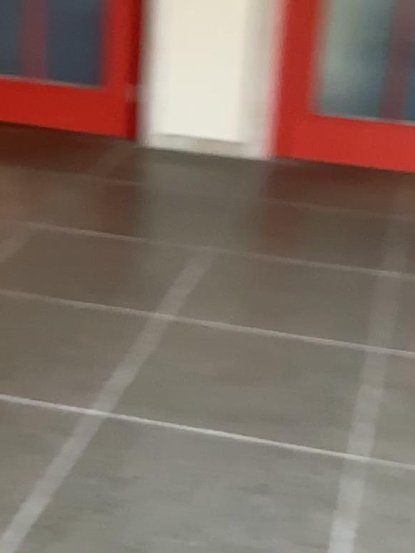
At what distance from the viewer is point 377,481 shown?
280cm

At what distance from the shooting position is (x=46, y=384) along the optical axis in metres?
3.15

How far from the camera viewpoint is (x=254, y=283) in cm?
393

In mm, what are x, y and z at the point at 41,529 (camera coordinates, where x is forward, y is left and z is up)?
(2512, 359, -547)

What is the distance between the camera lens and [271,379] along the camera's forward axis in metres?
3.27

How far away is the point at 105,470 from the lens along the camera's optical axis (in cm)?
276

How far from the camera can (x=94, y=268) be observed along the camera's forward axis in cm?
396

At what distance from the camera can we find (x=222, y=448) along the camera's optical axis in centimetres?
290

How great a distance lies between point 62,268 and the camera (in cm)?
395

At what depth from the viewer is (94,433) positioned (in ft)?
9.59
